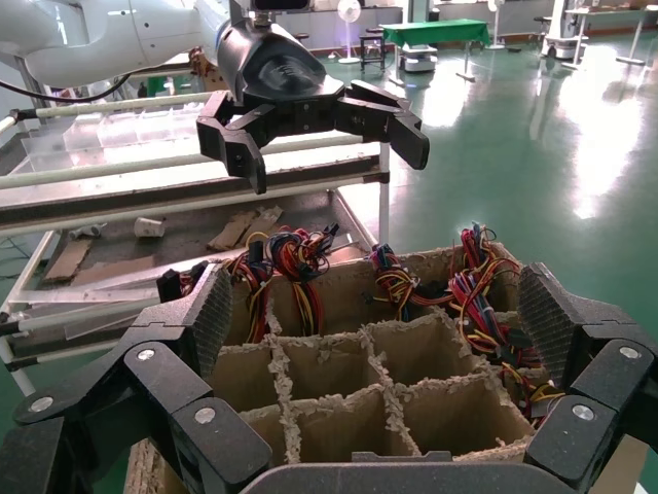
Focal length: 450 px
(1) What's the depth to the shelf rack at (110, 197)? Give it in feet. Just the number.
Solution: 3.4
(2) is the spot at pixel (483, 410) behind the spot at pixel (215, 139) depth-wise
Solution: Yes
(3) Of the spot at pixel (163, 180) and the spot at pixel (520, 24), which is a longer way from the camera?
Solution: spot at pixel (520, 24)
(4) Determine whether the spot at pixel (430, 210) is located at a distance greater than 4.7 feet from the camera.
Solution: Yes
